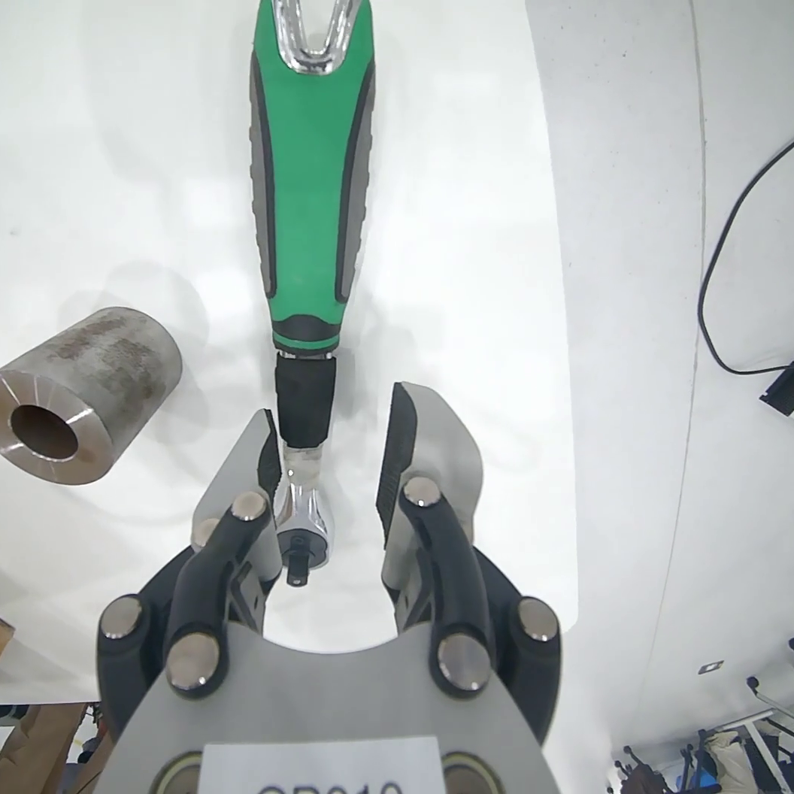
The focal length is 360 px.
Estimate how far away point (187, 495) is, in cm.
18.2
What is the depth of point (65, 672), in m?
0.312
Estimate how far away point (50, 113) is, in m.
0.095
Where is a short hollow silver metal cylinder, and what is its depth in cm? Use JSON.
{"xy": [64, 409], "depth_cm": 9.1}
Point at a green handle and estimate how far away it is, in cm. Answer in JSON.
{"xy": [311, 122], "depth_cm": 7.6}
